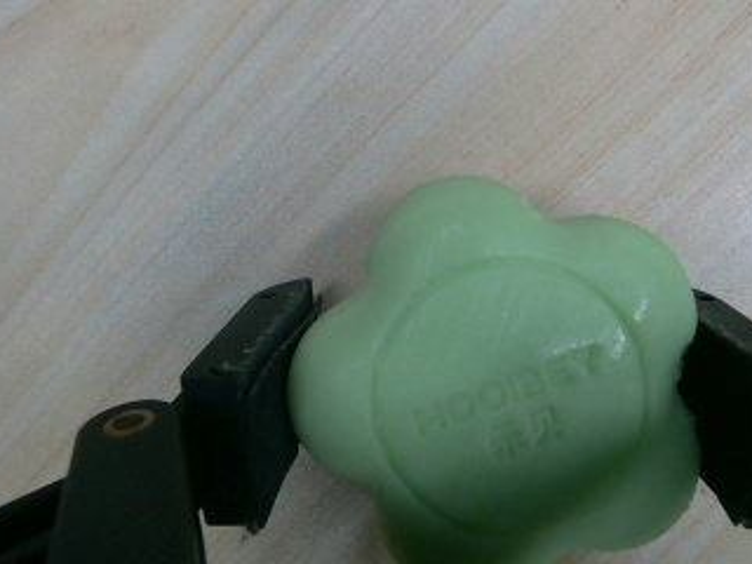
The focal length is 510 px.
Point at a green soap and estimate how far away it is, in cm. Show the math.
Position in the image: (485, 400)
Edges: (292, 371), (677, 371)
Apparent size = 677 - 292 = 385 px
Real size: about 5.2 cm
Distance from the camera = focal length * real size / apparent size = 510 * 5.2 / 385 = 6.9 cm
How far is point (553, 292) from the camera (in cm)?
6.4
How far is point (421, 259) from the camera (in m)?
0.065
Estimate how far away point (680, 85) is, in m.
0.106
